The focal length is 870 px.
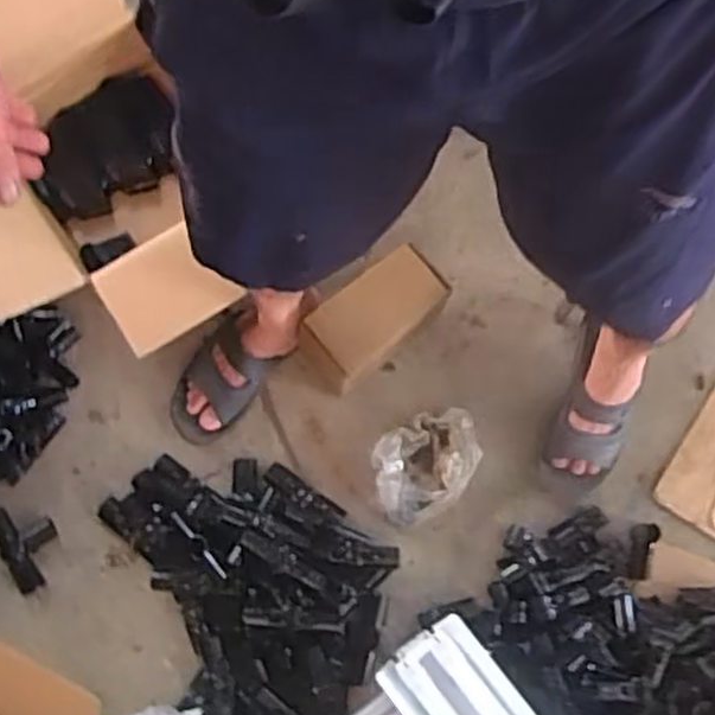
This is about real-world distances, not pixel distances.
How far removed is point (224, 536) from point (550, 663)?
47.6cm

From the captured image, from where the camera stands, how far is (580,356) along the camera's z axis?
1290 millimetres

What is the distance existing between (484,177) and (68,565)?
33.33 inches

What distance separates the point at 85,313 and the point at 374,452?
476mm

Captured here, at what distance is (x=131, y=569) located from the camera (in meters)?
1.23

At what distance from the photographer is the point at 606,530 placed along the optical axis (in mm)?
1245

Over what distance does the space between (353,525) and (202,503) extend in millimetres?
220

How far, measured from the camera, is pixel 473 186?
1365 mm

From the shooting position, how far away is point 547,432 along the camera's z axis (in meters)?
1.28

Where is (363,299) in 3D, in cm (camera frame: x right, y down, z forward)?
(0.6, -7.4, 118.6)

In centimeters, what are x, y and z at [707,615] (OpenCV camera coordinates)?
(48.1, 36.1, 120.9)

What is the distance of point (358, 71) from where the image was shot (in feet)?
1.86

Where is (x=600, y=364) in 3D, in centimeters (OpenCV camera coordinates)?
(32.4, 1.5, 120.3)

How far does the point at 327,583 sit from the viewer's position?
118.4 cm

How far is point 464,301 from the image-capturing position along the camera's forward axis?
134.4cm

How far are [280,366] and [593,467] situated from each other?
1.557 ft

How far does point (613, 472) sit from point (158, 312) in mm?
686

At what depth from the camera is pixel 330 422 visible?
4.209 feet
